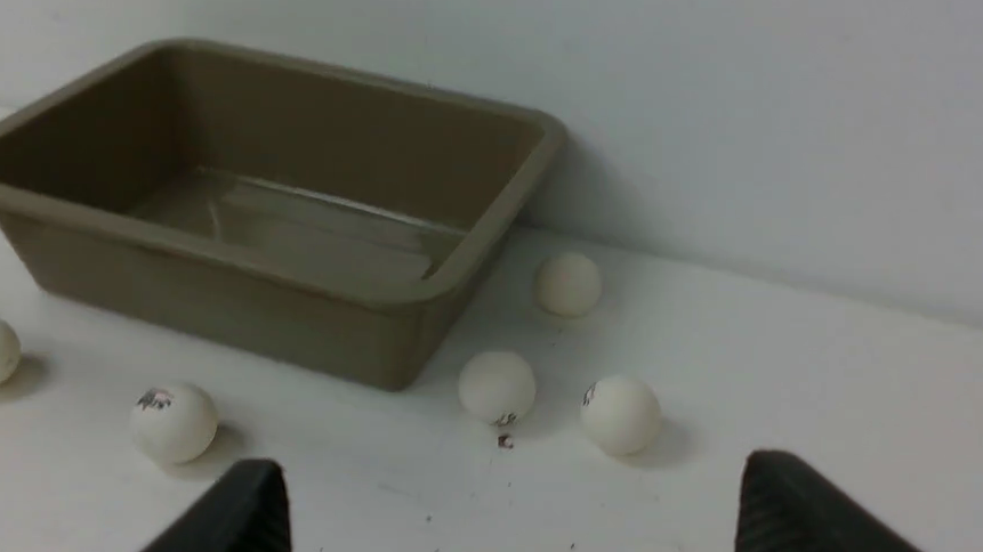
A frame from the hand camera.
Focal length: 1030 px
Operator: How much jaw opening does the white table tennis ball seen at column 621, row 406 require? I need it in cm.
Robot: 3.9
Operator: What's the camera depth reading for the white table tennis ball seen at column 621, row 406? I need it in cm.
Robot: 50.9
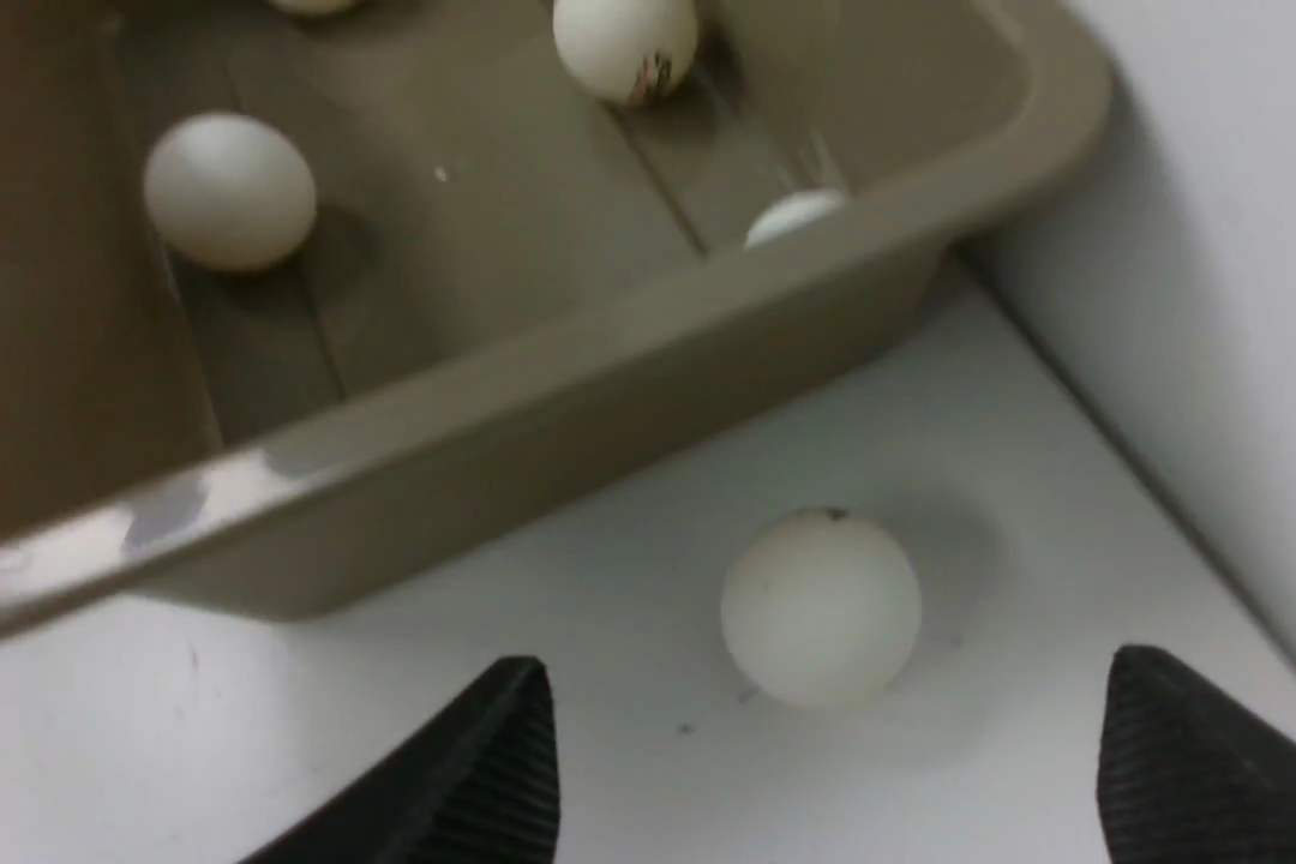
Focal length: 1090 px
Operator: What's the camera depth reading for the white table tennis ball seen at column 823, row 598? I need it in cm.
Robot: 20.4
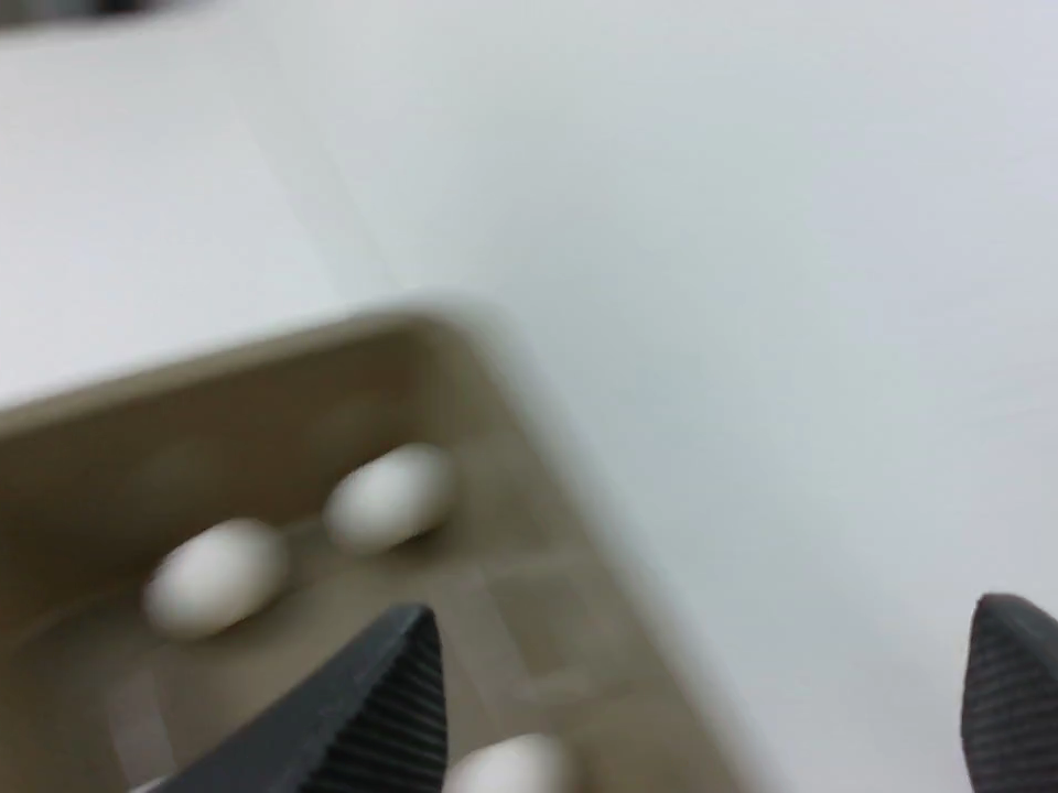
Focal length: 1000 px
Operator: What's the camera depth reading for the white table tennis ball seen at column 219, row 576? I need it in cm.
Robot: 46.0
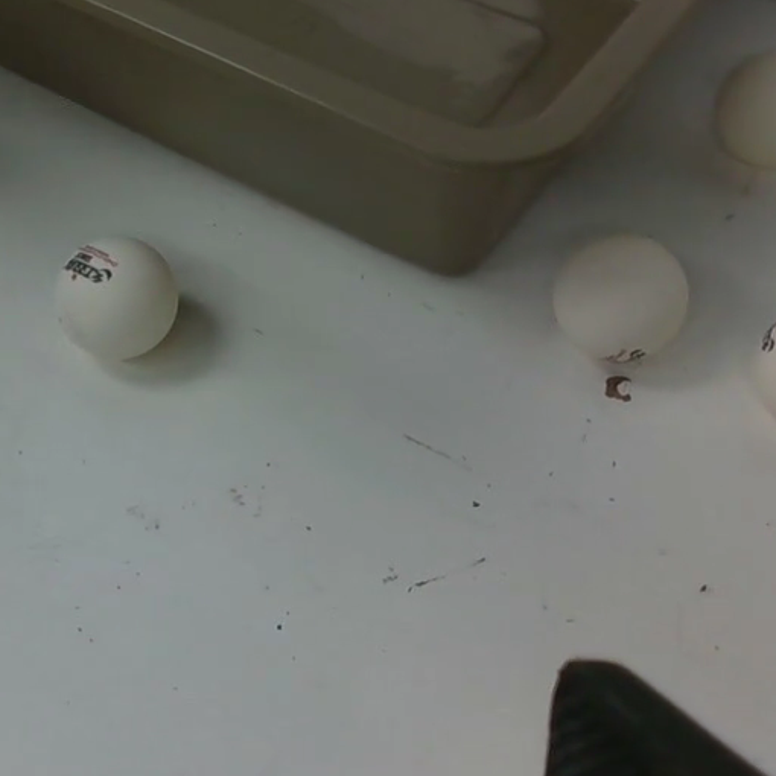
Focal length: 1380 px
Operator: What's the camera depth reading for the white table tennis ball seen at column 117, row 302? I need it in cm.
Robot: 43.2
